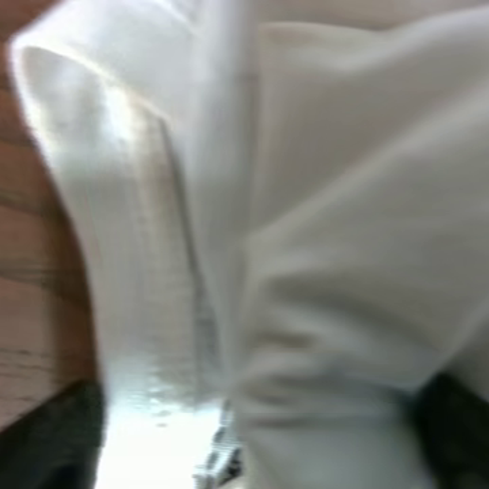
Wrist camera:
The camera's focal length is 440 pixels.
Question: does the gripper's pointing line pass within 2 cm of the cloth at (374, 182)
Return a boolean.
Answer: false

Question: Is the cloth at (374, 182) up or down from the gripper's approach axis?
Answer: up

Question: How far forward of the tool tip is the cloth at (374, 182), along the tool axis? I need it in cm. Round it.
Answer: 1 cm

